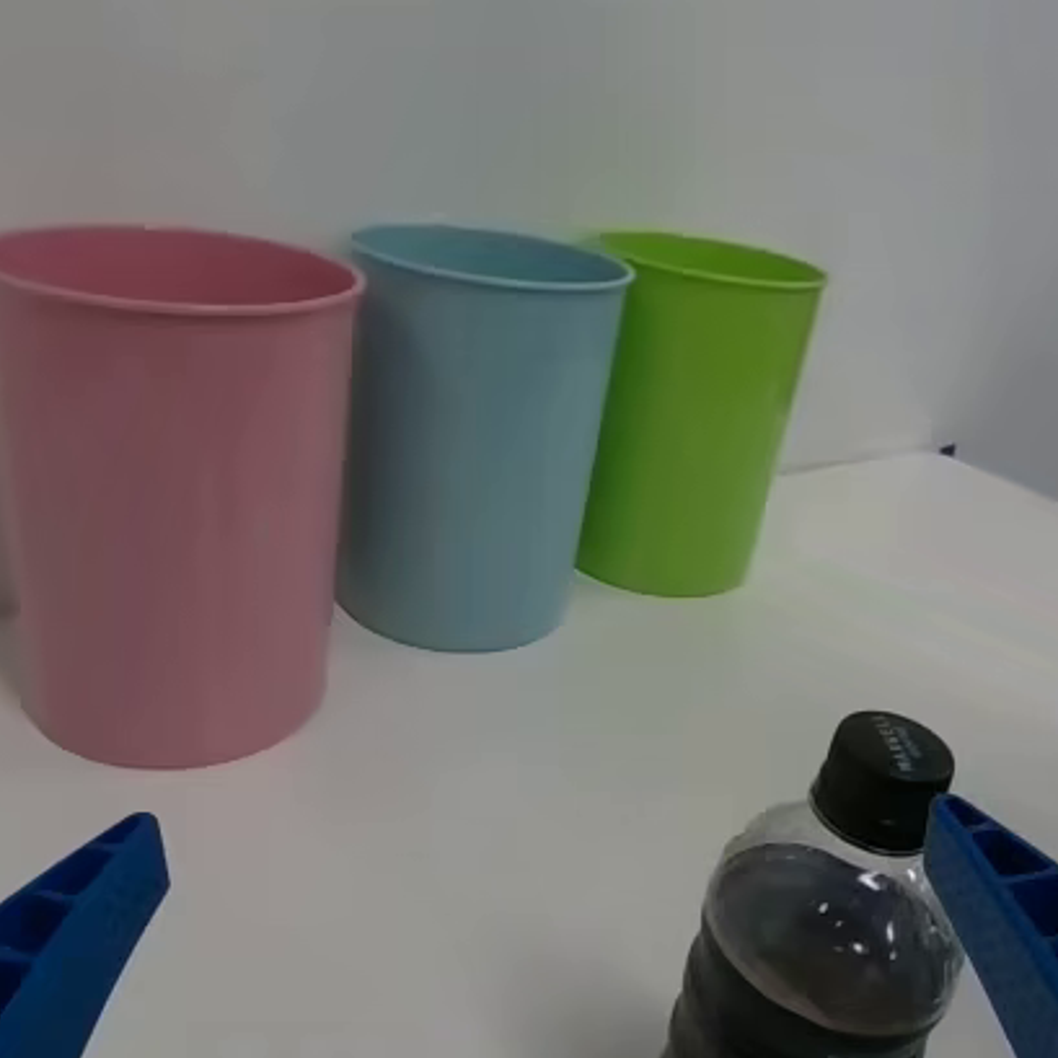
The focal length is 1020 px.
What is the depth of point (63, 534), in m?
0.427
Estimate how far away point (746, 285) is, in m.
0.613
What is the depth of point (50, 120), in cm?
49.4
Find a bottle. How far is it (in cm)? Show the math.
Position in the image: (805, 1033)
Opposite edges: (687, 966), (927, 1036)
Size in pixels = sqrt((927 - 687)^2 + (1036 - 966)^2) = 250 px
Real size: about 6.4 cm
Distance = focal length * real size / size in pixels = 1020 * 6.4 / 250 = 26.1 cm
